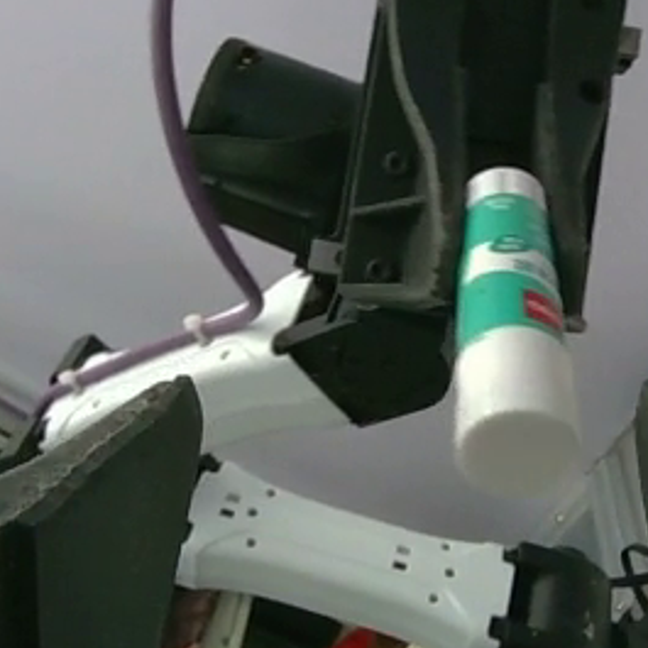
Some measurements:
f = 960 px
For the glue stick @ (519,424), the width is 0.7 in.
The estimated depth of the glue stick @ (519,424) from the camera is 5.7 in.
